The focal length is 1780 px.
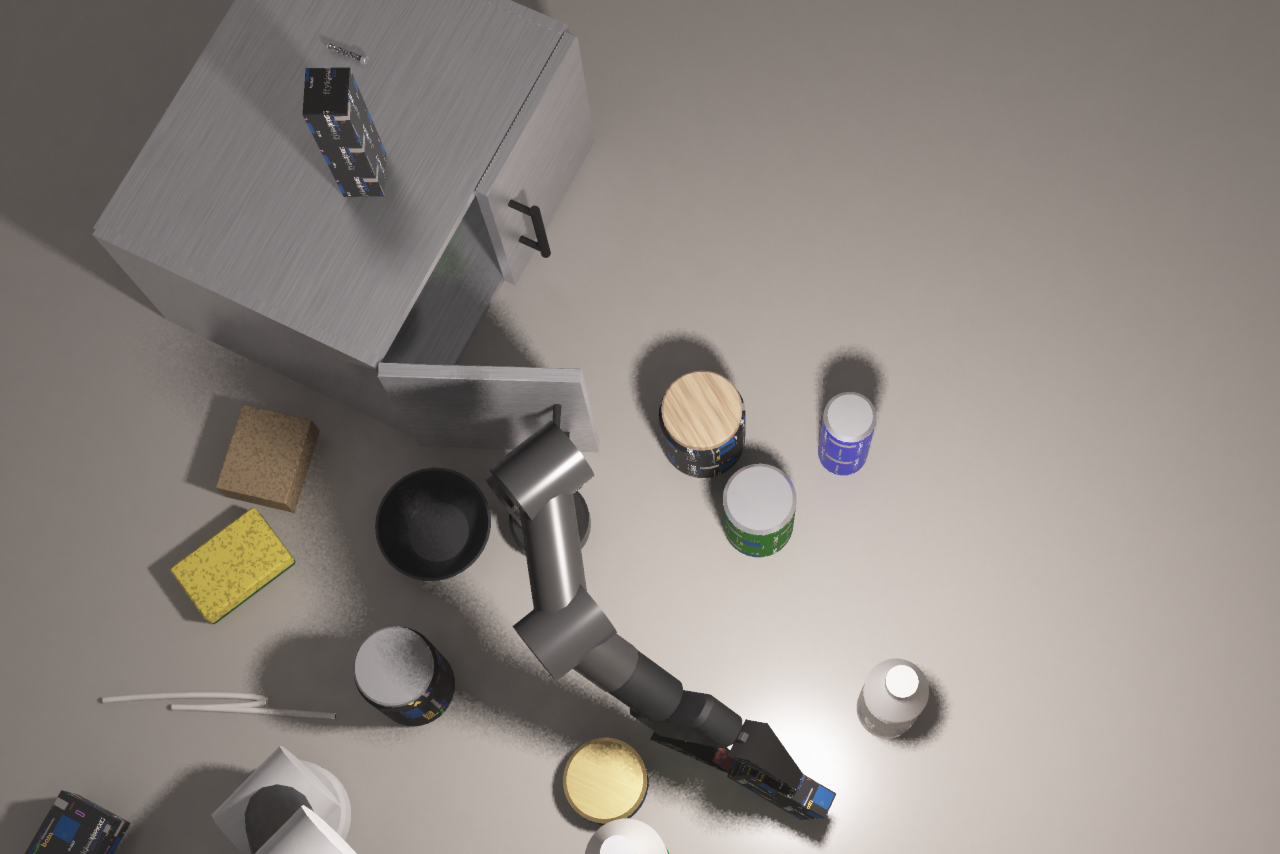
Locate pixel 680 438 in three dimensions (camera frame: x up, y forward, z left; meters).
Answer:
(-0.012, 1.807, -0.041)

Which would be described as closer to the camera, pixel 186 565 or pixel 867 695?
pixel 867 695

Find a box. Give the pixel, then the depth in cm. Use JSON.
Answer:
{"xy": [785, 796], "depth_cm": 170.7}

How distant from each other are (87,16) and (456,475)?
744mm

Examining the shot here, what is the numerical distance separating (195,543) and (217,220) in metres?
0.37

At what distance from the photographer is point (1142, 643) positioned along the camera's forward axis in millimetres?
1835

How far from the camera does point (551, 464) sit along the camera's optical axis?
157.0 centimetres

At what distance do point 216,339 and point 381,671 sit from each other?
459mm

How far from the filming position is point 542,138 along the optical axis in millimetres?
1840

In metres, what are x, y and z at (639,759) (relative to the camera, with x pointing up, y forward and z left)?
(-0.334, 1.794, 0.001)

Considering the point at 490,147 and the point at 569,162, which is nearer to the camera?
the point at 490,147

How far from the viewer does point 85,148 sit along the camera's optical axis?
206.3 cm

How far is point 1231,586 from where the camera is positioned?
1.85m

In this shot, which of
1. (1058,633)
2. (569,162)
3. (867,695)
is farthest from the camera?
(569,162)

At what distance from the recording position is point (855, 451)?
1.81 metres

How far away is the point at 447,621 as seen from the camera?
187.9 cm

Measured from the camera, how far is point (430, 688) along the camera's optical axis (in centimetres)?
174.1

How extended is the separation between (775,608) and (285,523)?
1.749ft
